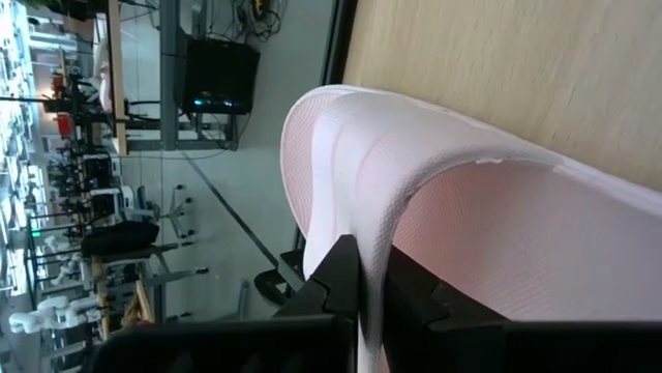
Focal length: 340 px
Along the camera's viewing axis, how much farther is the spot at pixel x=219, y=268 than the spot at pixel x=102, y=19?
139 cm

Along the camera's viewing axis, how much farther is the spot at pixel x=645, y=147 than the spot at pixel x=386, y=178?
10 cm

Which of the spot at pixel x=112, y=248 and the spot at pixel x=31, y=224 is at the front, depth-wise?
the spot at pixel x=112, y=248

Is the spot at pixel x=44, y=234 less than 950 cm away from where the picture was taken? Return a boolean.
true

